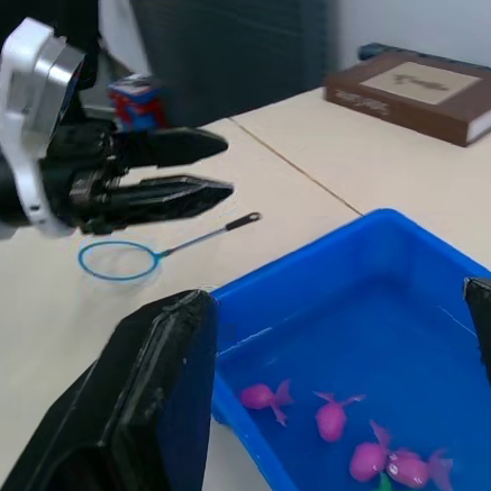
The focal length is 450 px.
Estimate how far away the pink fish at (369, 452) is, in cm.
25.3
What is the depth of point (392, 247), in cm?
37.7
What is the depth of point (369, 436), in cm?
28.8
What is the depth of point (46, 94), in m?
0.23
